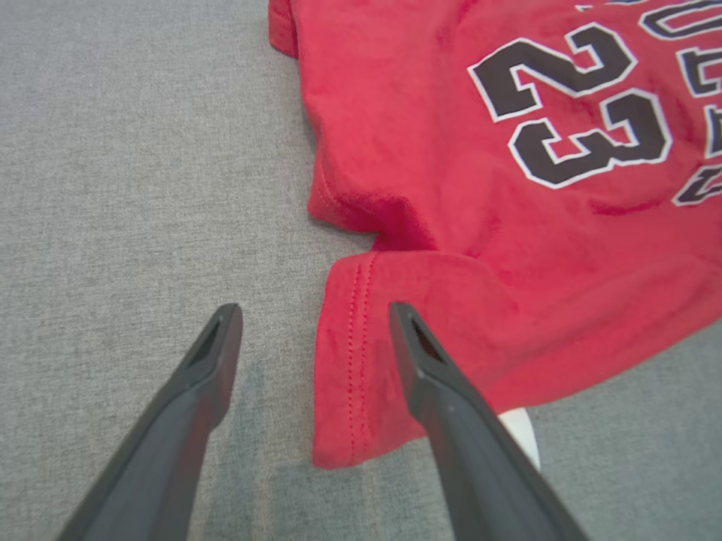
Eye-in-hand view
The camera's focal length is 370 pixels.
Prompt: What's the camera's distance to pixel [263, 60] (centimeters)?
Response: 21.2 cm

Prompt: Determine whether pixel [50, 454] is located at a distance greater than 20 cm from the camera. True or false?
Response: False

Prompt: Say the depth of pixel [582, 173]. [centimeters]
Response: 18.9 cm

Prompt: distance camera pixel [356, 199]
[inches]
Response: 5.9 in

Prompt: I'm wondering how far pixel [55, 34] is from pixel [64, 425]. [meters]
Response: 0.235 m

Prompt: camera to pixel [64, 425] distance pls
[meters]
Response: 0.121 m

